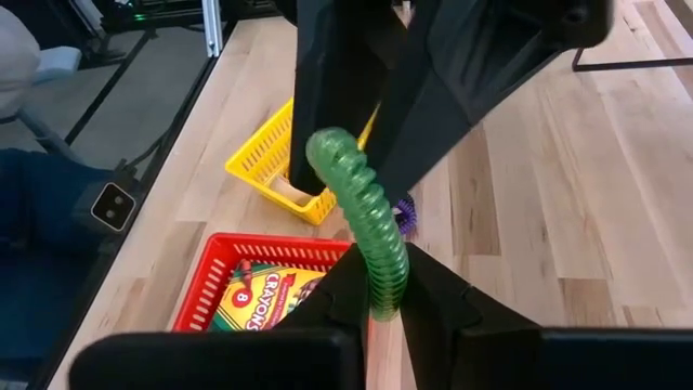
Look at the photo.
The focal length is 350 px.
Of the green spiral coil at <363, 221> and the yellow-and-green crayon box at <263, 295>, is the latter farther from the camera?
yes
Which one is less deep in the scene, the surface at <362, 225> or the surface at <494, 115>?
the surface at <362, 225>
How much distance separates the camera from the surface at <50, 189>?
28.0 inches
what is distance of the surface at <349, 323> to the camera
2.4 inches
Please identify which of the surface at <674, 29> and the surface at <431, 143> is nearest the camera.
the surface at <431, 143>
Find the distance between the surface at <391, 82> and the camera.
3.3 inches
